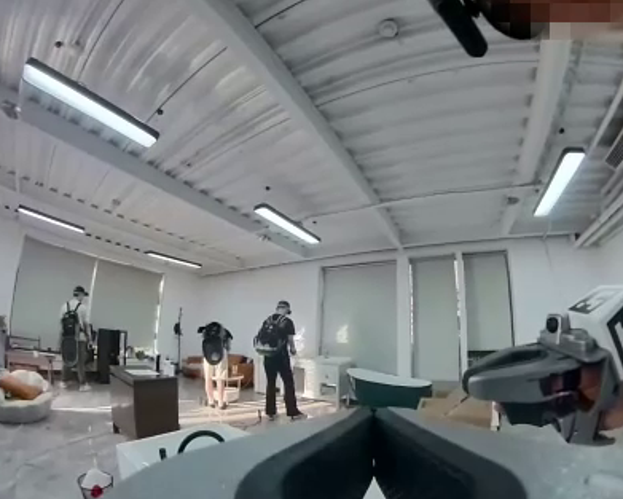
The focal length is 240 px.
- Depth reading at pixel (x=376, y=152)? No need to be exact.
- 226cm
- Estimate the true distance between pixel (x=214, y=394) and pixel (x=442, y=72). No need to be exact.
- 484cm
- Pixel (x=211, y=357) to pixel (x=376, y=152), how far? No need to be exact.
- 349cm
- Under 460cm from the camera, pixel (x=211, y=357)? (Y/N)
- Y
